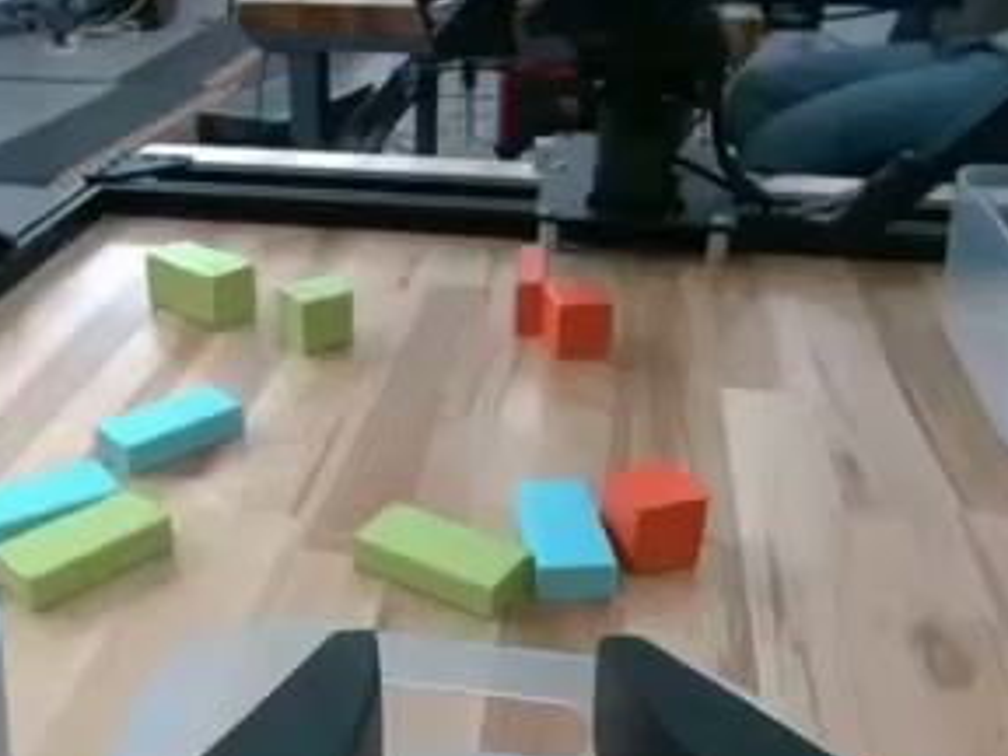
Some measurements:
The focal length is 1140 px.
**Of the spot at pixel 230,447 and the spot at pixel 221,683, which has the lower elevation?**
The spot at pixel 230,447.

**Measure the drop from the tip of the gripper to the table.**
0.177 m.

